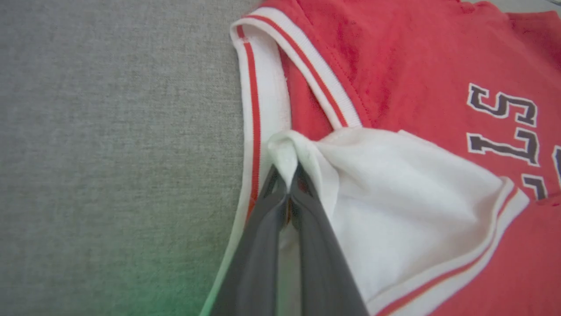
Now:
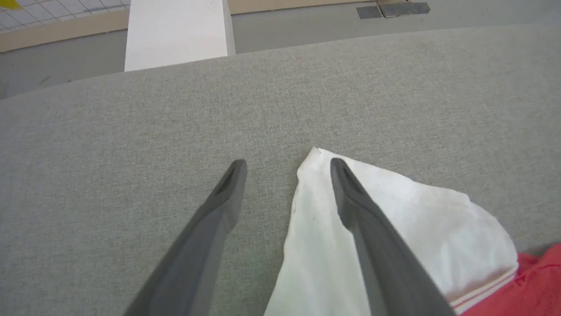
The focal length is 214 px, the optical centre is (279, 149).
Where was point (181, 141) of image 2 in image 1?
out of view
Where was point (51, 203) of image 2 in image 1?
out of view
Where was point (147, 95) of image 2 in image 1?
out of view
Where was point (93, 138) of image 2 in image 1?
out of view
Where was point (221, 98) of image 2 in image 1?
out of view
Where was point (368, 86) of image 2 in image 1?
out of view
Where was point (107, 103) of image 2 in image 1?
out of view
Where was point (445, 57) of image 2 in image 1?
out of view
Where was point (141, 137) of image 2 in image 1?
out of view
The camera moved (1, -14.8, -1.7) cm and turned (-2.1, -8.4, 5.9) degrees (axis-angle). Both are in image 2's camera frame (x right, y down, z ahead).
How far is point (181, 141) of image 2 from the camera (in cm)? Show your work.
Match in image 1: out of view, so can't triangulate
Depth by eye ≈ 16.6 cm
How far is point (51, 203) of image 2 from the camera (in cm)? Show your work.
Match in image 1: out of view, so can't triangulate
Depth by eye ≈ 15.3 cm
